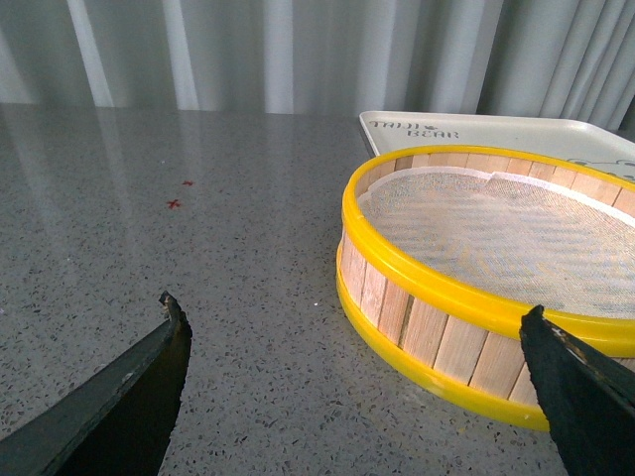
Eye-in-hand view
| approach-axis distance from fingertips to the basket @ [446, 331] | 6.0 cm |
| the basket @ [446, 331] left or right of hand | Right |
